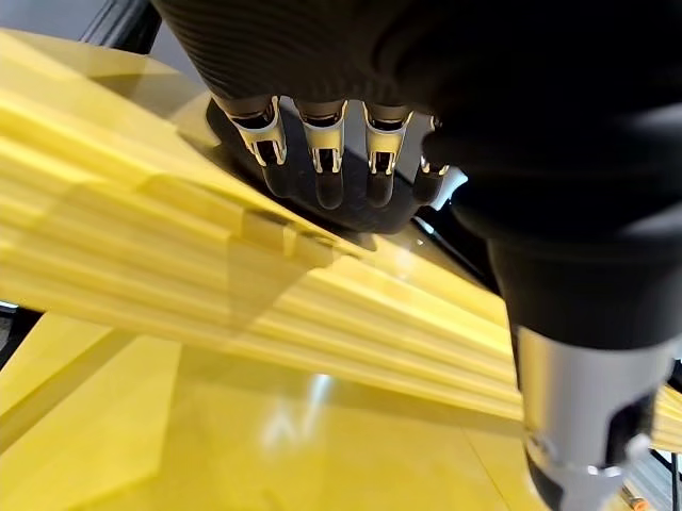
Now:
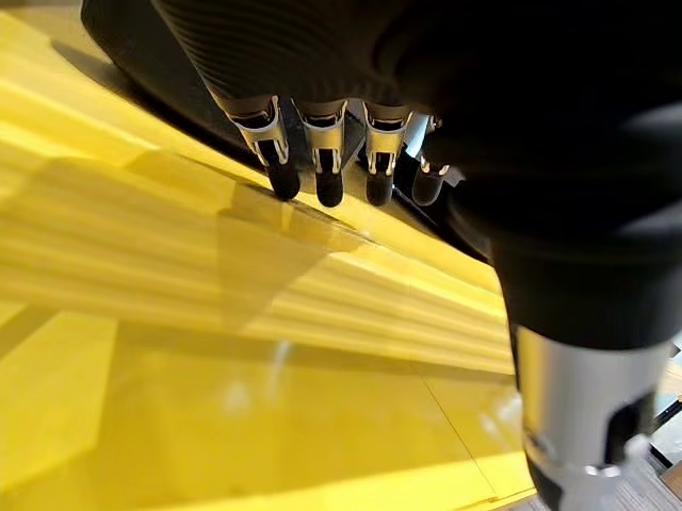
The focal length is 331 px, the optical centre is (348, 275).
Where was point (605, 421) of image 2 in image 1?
on the gripper
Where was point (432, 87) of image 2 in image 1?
on the gripper
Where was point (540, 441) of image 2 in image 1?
on the gripper
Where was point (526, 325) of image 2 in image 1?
on the gripper
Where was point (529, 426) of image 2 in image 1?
on the gripper
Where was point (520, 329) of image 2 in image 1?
on the gripper
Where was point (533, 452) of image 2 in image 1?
on the gripper
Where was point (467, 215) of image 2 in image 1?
on the gripper
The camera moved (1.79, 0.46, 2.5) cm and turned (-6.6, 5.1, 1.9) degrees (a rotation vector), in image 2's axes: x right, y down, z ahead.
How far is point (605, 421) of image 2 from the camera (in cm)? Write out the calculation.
In image 1: it moves with the camera, so can't triangulate
Depth: about 6.3 cm
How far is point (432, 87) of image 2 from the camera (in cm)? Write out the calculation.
In image 1: it moves with the camera, so can't triangulate
Depth: about 5.9 cm
